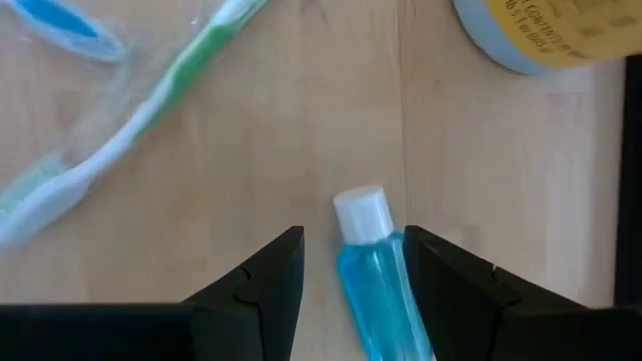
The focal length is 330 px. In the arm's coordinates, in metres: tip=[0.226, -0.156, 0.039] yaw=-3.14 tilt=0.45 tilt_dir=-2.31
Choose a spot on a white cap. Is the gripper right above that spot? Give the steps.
White cap: at (362, 210)
Going straight down, the gripper lands at: (316, 219)
Error right in the picture ~ 0.016 m
Error up in the picture ~ 0.006 m
Picture right, in the arm's axes = (cos(yaw), sin(yaw)) = (cos(-3.14), sin(-3.14)) = (-1.000, -0.002)
Picture up, in the arm's axes = (-sin(yaw), cos(yaw)) = (0.002, -1.000)
Move = error right * picture right + error up * picture up = 0.016 * (-1.000, -0.002) + 0.006 * (0.002, -1.000) = (-0.016, -0.006) m
New position = tip + move = (0.226, -0.156) + (-0.016, -0.006) = (0.210, -0.162) m
Distance to move = sqrt((-0.016)**2 + (-0.006)**2) = 0.017 m
Lined up (within 0.02 m)? 0.017 < 0.02, so yes
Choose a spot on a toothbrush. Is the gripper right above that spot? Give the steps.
Toothbrush: at (50, 190)
Going straight down, the gripper lands at: (316, 219)
Error right in the picture ~ -0.099 m
Error up in the picture ~ 0.016 m
Picture right, in the arm's axes = (cos(yaw), sin(yaw)) = (cos(-3.14), sin(-3.14)) = (-1.000, -0.002)
Picture up, in the arm's axes = (-sin(yaw), cos(yaw)) = (0.002, -1.000)
Move = error right * picture right + error up * picture up = -0.099 * (-1.000, -0.002) + 0.016 * (0.002, -1.000) = (0.099, -0.016) m
New position = tip + move = (0.226, -0.156) + (0.099, -0.016) = (0.325, -0.172) m
Distance to move = sqrt(0.099**2 + (-0.016)**2) = 0.100 m
Lined up (within 0.02 m)? 0.100 >= 0.02, so no
